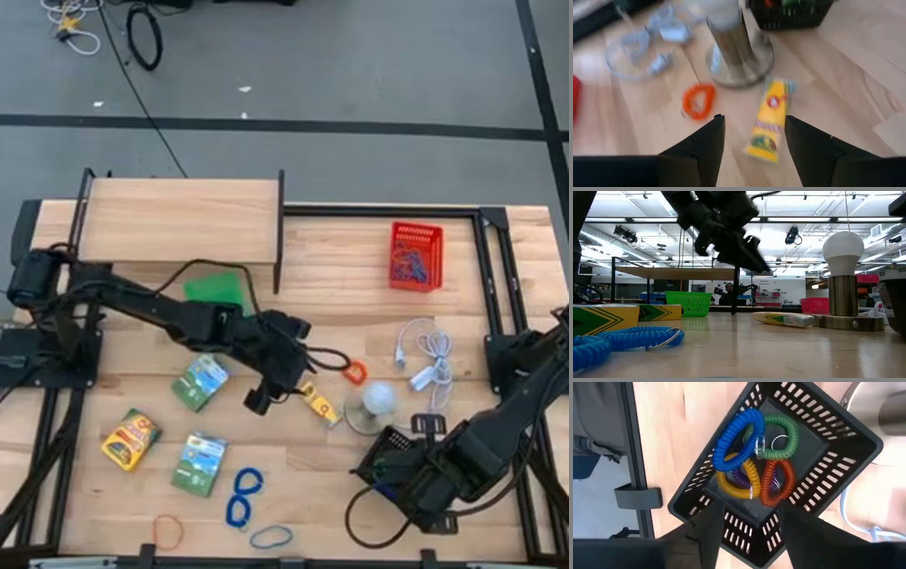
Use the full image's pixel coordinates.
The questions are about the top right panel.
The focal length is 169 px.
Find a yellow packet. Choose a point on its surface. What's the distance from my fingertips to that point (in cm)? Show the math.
Where the fingertips would meet: pixel (756, 124), depth: about 11.0 cm
Yellow packet: pixel (770, 119), depth: about 18.0 cm
Ahead = object depth - fingertip depth = 18.0 - 11.0 = 7.0 cm
Right of the fingertips: about 2.2 cm
Down from the fingertips: about 0.7 cm
Distance = sqrt(ahead^2 + right^2 + down^2) = sqrt(7.0^2 + 2.2^2 + 0.7^2) = 7.4 cm
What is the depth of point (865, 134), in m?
0.17
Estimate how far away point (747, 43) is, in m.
0.21
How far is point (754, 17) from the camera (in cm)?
23.1
